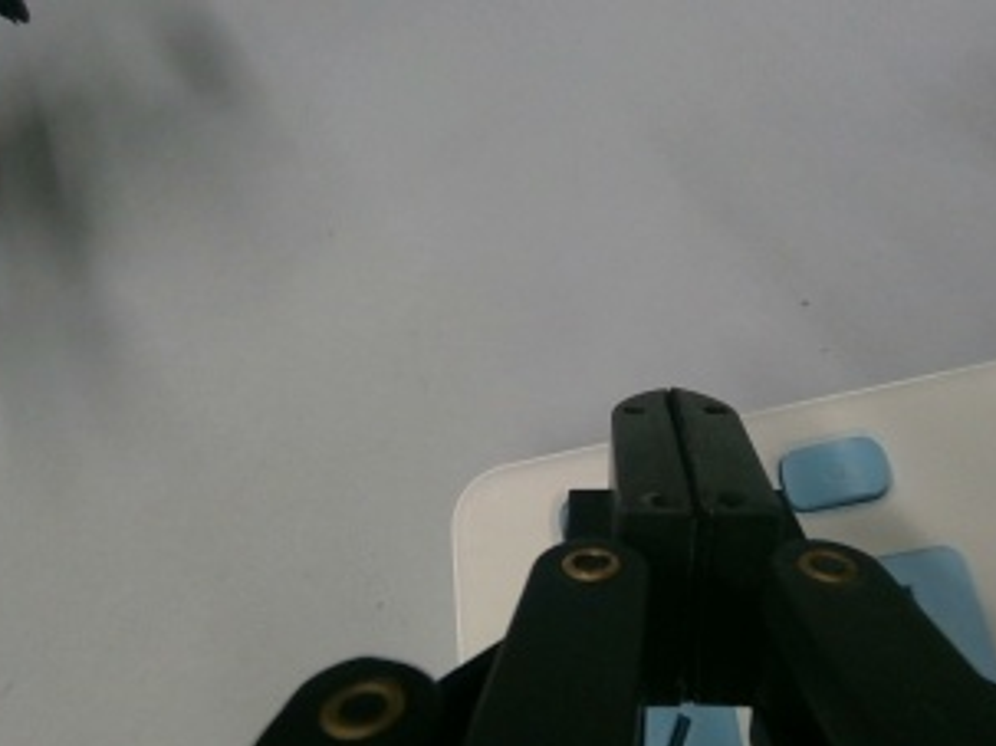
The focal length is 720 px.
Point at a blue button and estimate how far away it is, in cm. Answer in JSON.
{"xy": [836, 474], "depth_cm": 12.7}
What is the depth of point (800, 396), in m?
0.165
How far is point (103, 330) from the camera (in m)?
0.231
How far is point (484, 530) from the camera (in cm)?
14.1
